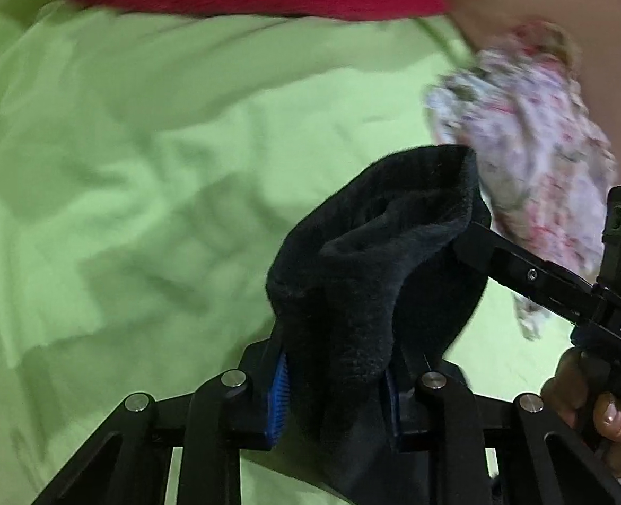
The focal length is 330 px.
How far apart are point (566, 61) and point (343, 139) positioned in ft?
1.285

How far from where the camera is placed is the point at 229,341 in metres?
0.165

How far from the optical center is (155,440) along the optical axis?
6.7 cm

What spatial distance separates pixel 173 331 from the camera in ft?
0.480

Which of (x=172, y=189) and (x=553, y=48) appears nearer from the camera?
(x=172, y=189)

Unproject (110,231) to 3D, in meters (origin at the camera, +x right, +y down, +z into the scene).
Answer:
(-0.093, -0.008, 0.131)

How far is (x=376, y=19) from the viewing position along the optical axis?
28.5 cm

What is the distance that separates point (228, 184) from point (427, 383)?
144 mm

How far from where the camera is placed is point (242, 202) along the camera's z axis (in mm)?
180

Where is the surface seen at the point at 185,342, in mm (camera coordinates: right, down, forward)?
(-62, 45, 150)

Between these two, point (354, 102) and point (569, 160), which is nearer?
point (354, 102)

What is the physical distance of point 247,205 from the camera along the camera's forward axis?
7.18 inches

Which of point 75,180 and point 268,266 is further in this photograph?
point 268,266

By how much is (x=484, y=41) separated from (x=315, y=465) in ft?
1.810

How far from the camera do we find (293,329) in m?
0.096

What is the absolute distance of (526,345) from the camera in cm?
47.1

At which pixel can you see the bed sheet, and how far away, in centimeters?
(129,206), 13.8 centimeters

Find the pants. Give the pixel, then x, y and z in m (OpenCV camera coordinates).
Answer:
(378, 269), at (0.018, 0.005, 0.085)

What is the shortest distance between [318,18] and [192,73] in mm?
144
